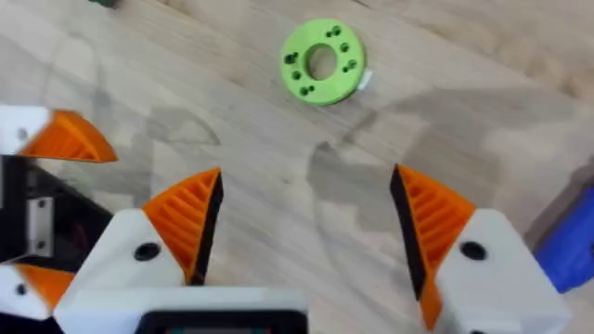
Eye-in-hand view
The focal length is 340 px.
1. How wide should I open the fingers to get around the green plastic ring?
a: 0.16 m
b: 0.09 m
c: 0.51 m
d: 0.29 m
b
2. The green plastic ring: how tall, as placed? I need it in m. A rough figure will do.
0.02 m
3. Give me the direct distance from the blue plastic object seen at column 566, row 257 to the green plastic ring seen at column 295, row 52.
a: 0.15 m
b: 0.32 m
b
